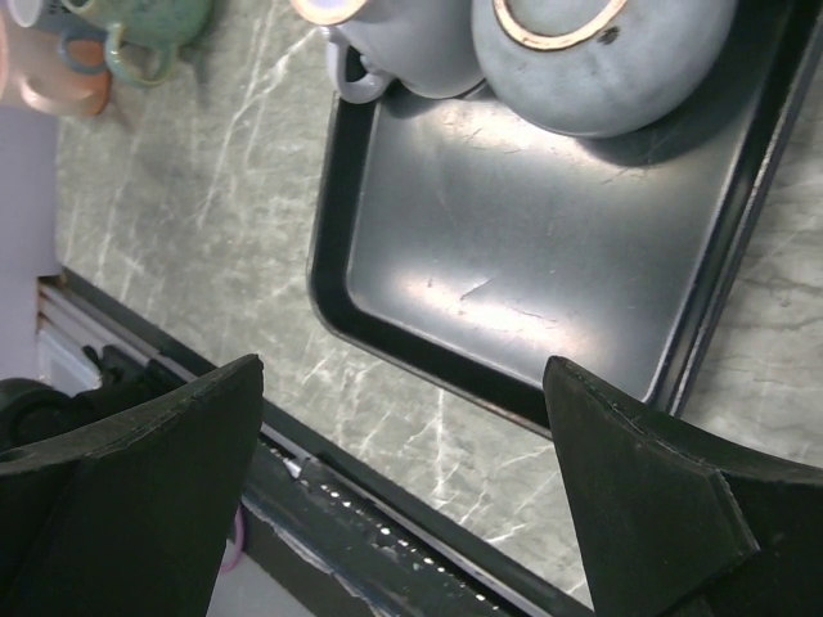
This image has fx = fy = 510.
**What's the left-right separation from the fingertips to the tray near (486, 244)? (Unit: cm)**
right by 4.2 cm

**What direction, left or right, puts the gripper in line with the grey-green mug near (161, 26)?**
left

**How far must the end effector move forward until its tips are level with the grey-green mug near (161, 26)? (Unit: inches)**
12.9 in

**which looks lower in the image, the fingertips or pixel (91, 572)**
pixel (91, 572)

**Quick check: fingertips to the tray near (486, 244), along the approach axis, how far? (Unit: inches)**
5.3 in

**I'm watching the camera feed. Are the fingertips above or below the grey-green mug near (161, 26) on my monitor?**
below

